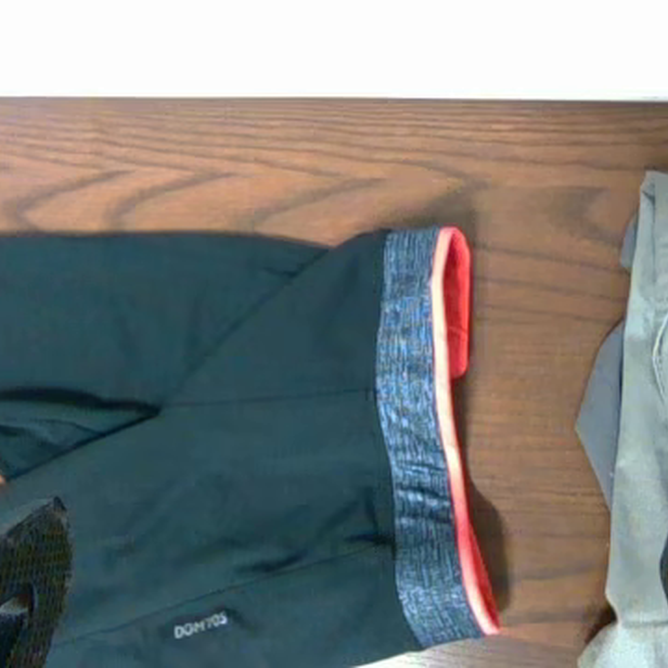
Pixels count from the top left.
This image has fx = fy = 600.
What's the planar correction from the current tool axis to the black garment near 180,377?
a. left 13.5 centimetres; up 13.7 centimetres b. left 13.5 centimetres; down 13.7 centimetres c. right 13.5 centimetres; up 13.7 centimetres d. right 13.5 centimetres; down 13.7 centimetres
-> b.
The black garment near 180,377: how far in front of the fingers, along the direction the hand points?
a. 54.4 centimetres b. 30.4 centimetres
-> b.
